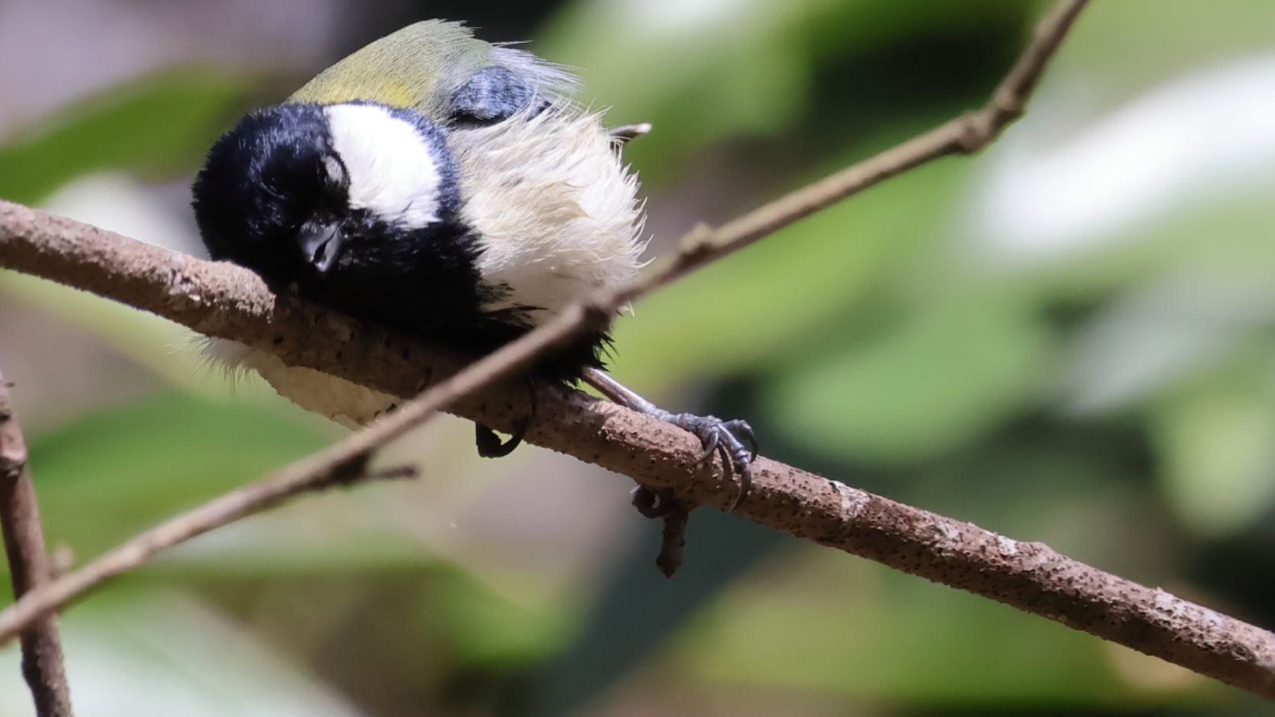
The actual distance between the bird near x=435, y=212 and pixel x=464, y=104 is close to 2.7 cm.
The actual distance between pixel x=772, y=489 and pixel x=1071, y=99 is close to 17.4 cm.
Between pixel x=772, y=489 and the bird, the lens is nearest to pixel x=772, y=489.
The z-distance from the camera to pixel x=420, y=217 is 26.1 cm.
The depth at pixel x=1071, y=99 is 38.1 cm.
The range from the camera to pixel x=464, y=104 is 28.6 cm.
